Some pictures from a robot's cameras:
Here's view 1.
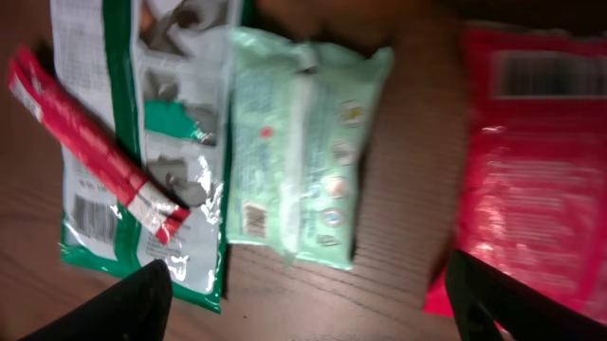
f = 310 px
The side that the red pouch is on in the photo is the right.
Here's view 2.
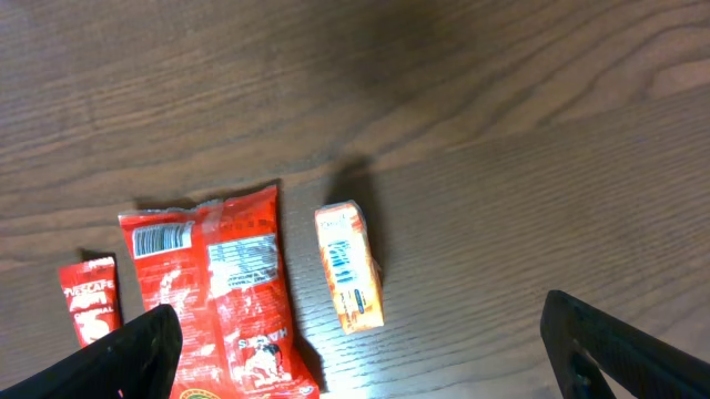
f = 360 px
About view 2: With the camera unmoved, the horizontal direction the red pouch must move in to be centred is right.
